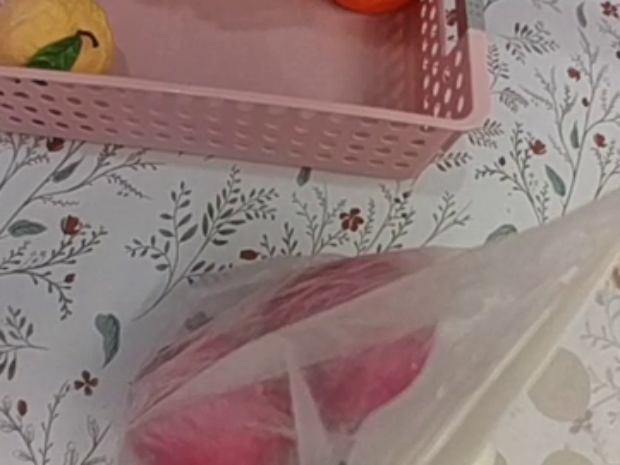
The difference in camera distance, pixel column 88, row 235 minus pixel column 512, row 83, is -76 mm.
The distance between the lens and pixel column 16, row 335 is 286 mm.
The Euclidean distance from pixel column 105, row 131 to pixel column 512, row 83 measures 273 mm.
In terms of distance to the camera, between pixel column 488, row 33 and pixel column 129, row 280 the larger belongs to pixel column 488, row 33.
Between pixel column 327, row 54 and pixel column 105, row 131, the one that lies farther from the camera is pixel column 327, row 54.
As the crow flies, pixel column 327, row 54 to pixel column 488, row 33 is 128 mm.
